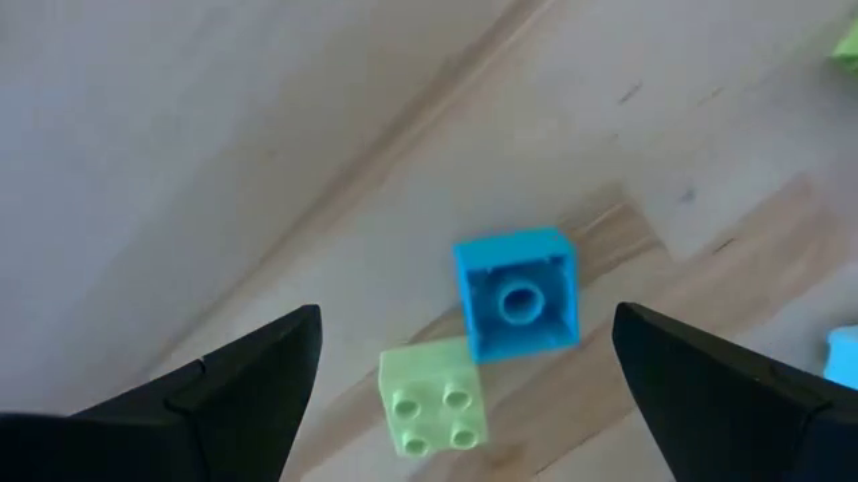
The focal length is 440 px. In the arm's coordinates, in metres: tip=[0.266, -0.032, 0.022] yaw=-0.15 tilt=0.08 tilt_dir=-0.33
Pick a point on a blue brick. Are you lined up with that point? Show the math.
Blue brick: pixel (516, 295)
Where the gripper would land: (464, 293)
Offset right in the picture ≈ 0.016 m
Offset up in the picture ≈ -0.003 m
Picture right, in the arm's axes = (cos(yaw), sin(yaw)) = (cos(-0.15), sin(-0.15)) = (0.989, -0.149)
Picture up, in the arm's axes = (-sin(yaw), cos(yaw)) = (0.149, 0.989)
Move = offset right × picture right + offset up × picture up = 0.016 × (0.989, -0.149) + (-0.003) × (0.149, 0.989) = (0.015, -0.005) m
Target = tip + move = (0.266, -0.032) + (0.015, -0.005) = (0.281, -0.037) m
Length of the move = √(0.015² + (-0.005)²) = 0.016 m
Lined up (within 0.02 m)? 0.016 < 0.02, so yes
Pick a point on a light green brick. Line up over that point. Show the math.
Light green brick: pixel (432, 399)
Where the gripper would land: (464, 293)
Offset right in the picture ≈ -0.009 m
Offset up in the picture ≈ -0.039 m
Picture right, in the arm's axes = (cos(yaw), sin(yaw)) = (cos(-0.15), sin(-0.15)) = (0.989, -0.149)
Picture up, in the arm's axes = (-sin(yaw), cos(yaw)) = (0.149, 0.989)
Move = offset right × picture right + offset up × picture up = -0.009 × (0.989, -0.149) + (-0.039) × (0.149, 0.989) = (-0.015, -0.037) m
Target = tip + move = (0.266, -0.032) + (-0.015, -0.037) = (0.251, -0.069) m
Length of the move = √((-0.015)² + (-0.037)²) = 0.040 m
Lined up before moving (within 0.02 m)? 0.040 ≥ 0.02, so no
